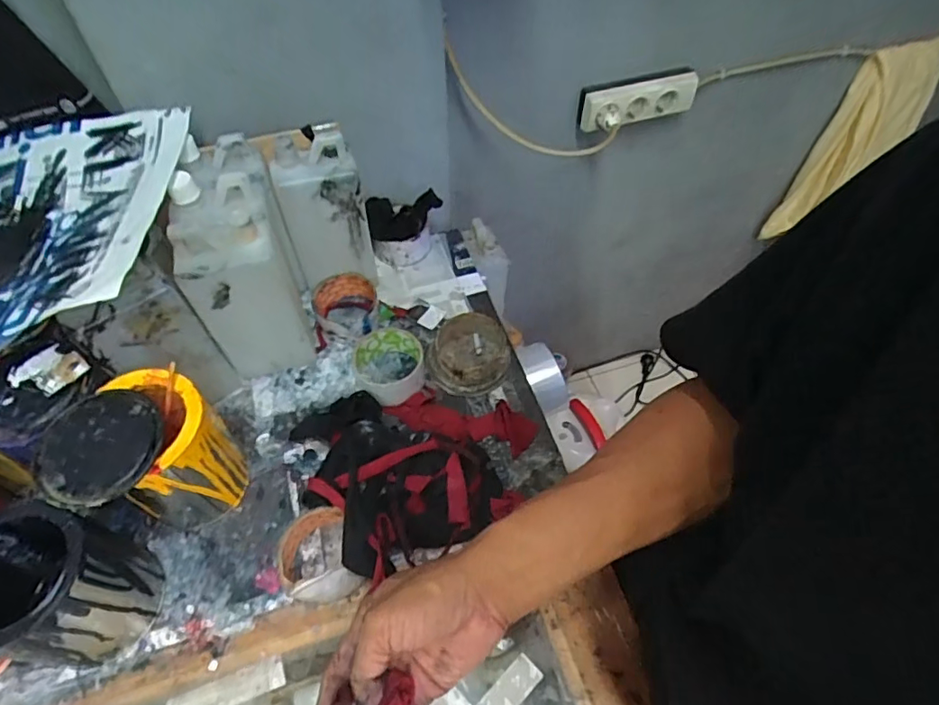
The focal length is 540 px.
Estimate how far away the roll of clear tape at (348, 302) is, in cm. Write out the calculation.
Edge pixels: (345, 272), (345, 339)
True span ≈ 8.6 cm
Span in pixels = 339 − 272 = 67 px
Distance = focal length × true span / span in pixels = 540 × 8.6 / 67 = 69.3 cm
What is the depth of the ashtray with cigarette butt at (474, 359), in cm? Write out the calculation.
Edge pixels: (426, 354), (511, 353)
True span ≈ 10.4 cm
Span in pixels = √((511 − 426)² + (354 − 353)²) = 85 px
Distance = focal length × true span / span in pixels = 540 × 10.4 / 85 = 66.1 cm
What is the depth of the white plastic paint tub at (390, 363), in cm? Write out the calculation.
Edge pixels: (389, 327), (389, 406)
True span ≈ 9.5 cm
Span in pixels = 406 − 327 = 79 px
Distance = focal length × true span / span in pixels = 540 × 9.5 / 79 = 64.9 cm
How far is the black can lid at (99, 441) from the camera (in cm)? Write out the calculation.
Edge pixels: (37, 448), (161, 448)
True span ≈ 10.6 cm
Span in pixels = 161 − 37 = 124 px
Distance = focal length × true span / span in pixels = 540 × 10.6 / 124 = 46.2 cm
